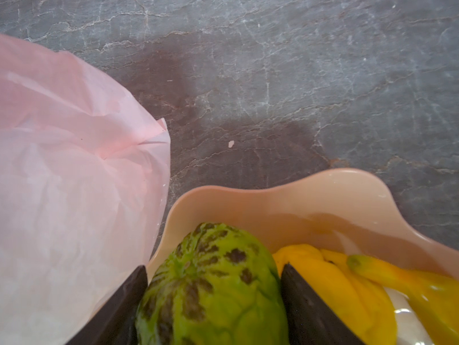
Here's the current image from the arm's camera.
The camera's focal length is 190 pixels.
- EE vertical move in image to aim at the peach scalloped bowl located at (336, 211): up
- the green mottled fruit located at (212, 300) L-R distance from jaws: right 1mm
- end effector approach distance the peach scalloped bowl: 33mm
- the peach scalloped bowl horizontal offset from tool tip: right 79mm
- sensor-to-green mottled fruit distance: 66mm
